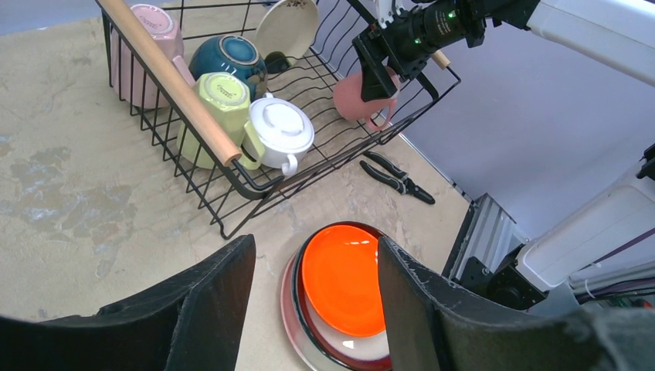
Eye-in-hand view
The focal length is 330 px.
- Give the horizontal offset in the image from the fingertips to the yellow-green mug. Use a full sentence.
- Measured left/right from the fingertips, the yellow-green mug sits 12.0 cm left.
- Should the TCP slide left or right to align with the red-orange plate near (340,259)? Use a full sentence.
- Horizontally, the red-orange plate is offset from the gripper to the right.
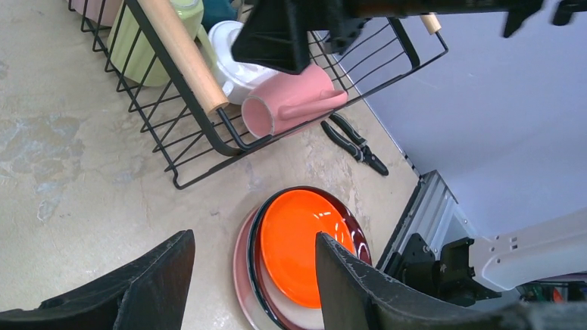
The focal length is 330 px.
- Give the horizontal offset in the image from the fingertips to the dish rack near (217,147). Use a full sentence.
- Measured left/right from the fingertips, the dish rack sits 3.6 cm left.
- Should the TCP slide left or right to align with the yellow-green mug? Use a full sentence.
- Horizontally, the yellow-green mug is offset from the gripper to the left.
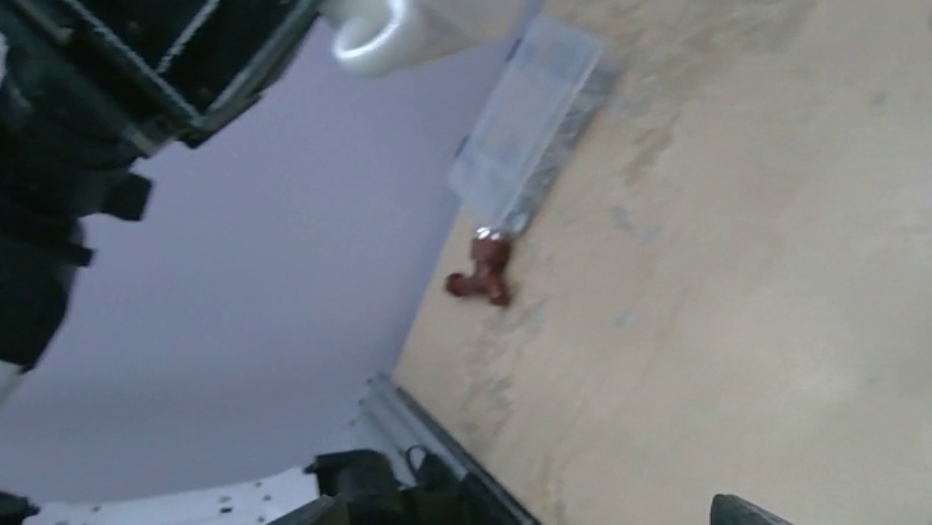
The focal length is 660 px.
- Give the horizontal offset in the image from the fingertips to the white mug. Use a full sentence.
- Measured left/right from the fingertips, the white mug sits 3.8 cm left.
